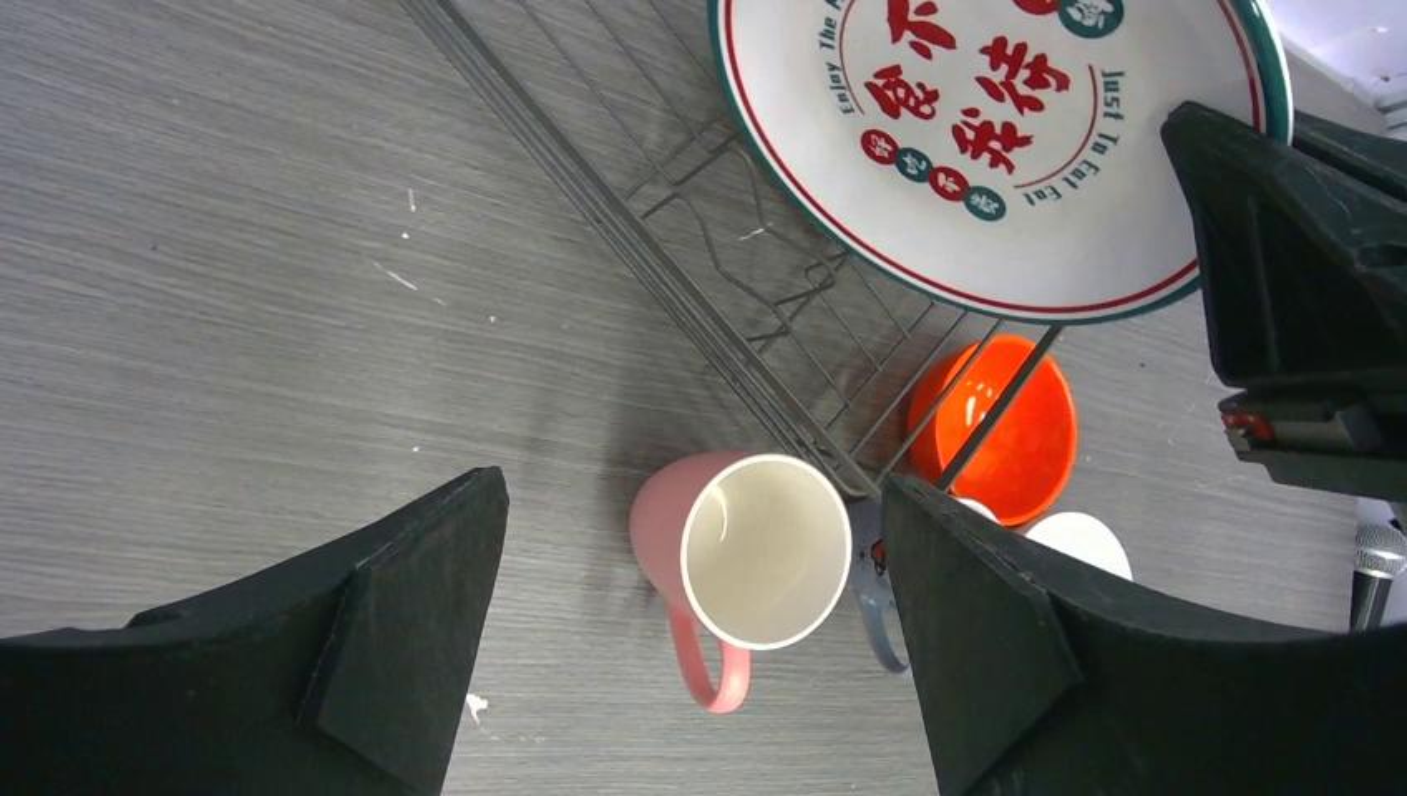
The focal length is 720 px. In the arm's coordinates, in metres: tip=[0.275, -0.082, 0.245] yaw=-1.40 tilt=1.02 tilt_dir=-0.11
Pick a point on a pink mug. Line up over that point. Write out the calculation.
Pink mug: at (740, 523)
Going straight down, the gripper lands at: (503, 473)
Offset right in the image ≈ 0.121 m
Offset up in the image ≈ -0.027 m
Image right, in the arm's axes = (cos(yaw), sin(yaw)) = (cos(-1.40), sin(-1.40)) = (0.170, -0.985)
Image up, in the arm's axes = (-sin(yaw), cos(yaw)) = (0.985, 0.170)
Move = offset right × image right + offset up × image up = 0.121 × (0.170, -0.985) + (-0.027) × (0.985, 0.170) = (-0.006, -0.124) m
Target = tip + move = (0.275, -0.082) + (-0.006, -0.124) = (0.269, -0.206) m
Distance to move = √((-0.006)² + (-0.124)²) = 0.124 m
Lined up to begin with (within 0.02 m)? 0.124 ≥ 0.02, so no
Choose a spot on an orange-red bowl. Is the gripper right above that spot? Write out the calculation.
Orange-red bowl: at (1012, 476)
Going straight down, the gripper lands at: (503, 473)
Offset right in the image ≈ 0.301 m
Offset up in the image ≈ -0.004 m
Image right, in the arm's axes = (cos(yaw), sin(yaw)) = (cos(-1.40), sin(-1.40)) = (0.170, -0.985)
Image up, in the arm's axes = (-sin(yaw), cos(yaw)) = (0.985, 0.170)
Move = offset right × image right + offset up × image up = 0.301 × (0.170, -0.985) + (-0.004) × (0.985, 0.170) = (0.047, -0.297) m
Target = tip + move = (0.275, -0.082) + (0.047, -0.297) = (0.322, -0.379) m
Distance to move = √(0.047² + (-0.297)²) = 0.301 m
Lined up (within 0.02 m)? 0.301 ≥ 0.02, so no
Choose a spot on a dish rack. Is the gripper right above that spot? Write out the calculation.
Dish rack: at (588, 70)
Going straight down, the gripper lands at: (503, 473)
Offset right in the image ≈ 0.037 m
Offset up in the image ≈ 0.214 m
Image right, in the arm's axes = (cos(yaw), sin(yaw)) = (cos(-1.40), sin(-1.40)) = (0.170, -0.985)
Image up, in the arm's axes = (-sin(yaw), cos(yaw)) = (0.985, 0.170)
Move = offset right × image right + offset up × image up = 0.037 × (0.170, -0.985) + 0.214 × (0.985, 0.170) = (0.217, 0.000) m
Target = tip + move = (0.275, -0.082) + (0.217, 0.000) = (0.492, -0.082) m
Distance to move = √(0.217² + 0.000²) = 0.217 m
Lined up (within 0.02 m)? 0.217 ≥ 0.02, so no
